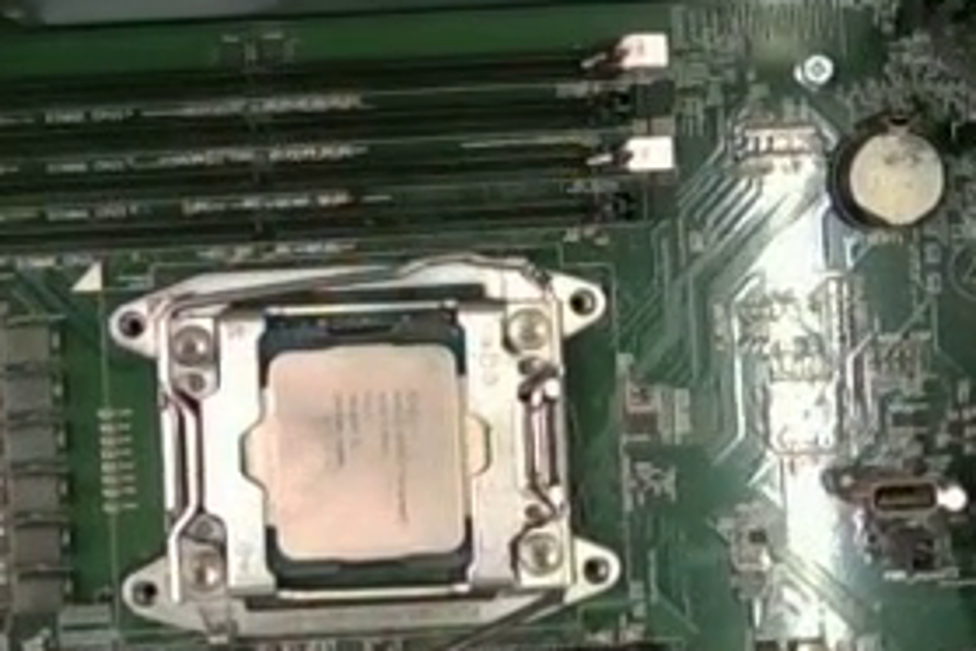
Prompt: Is the round coin battery too wide to fit between gripper fingers opened all the way to 4 centimetres?
A) No B) Yes
Response: A

Prompt: Measured from the round coin battery, is the cpu up or down in the camera frame?
A) up B) down
Response: B

Prompt: Using the wrist camera's axes, express the position of the round coin battery seen at column 893, row 166 relative to the green motherboard seen at column 816, row 358 as left/right, up/down and forward/back distances.
A) right: 1.4 centimetres, then up: 4.0 centimetres, then back: 0.5 centimetres B) right: 1.4 centimetres, then down: 4.0 centimetres, then back: 0.5 centimetres
Response: A

Prompt: In this wrist-camera shot, is the round coin battery to the right or the left of the cpu?
A) right B) left
Response: A

